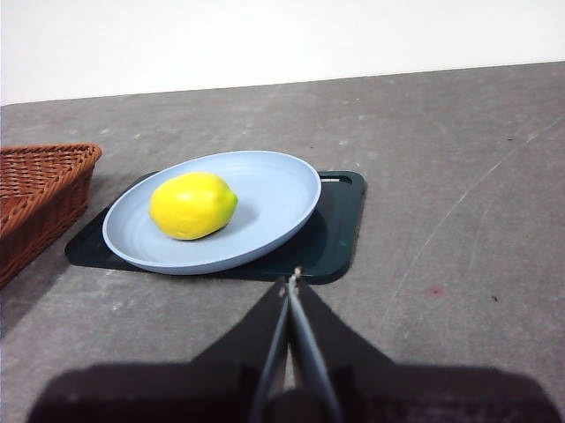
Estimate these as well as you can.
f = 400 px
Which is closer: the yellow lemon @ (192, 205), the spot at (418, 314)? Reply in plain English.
The spot at (418, 314) sits closer.
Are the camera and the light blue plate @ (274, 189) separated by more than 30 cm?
yes
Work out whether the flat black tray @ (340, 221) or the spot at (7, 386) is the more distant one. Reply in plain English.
The flat black tray @ (340, 221) is the farther one.
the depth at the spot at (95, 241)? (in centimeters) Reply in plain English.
Its depth is about 38.9 cm.
